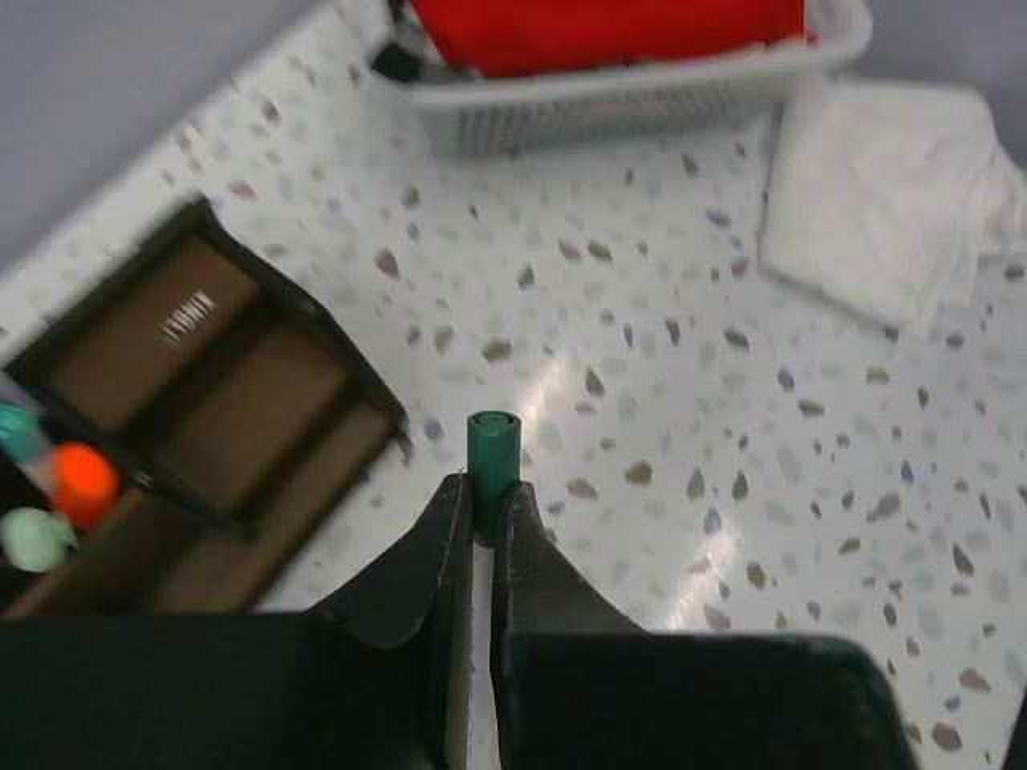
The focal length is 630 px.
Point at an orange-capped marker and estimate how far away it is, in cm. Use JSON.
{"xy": [84, 474], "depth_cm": 24.8}
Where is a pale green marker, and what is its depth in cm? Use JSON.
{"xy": [37, 536], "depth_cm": 22.5}
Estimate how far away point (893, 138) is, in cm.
49.4
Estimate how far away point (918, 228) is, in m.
0.47
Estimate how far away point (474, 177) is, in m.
0.48
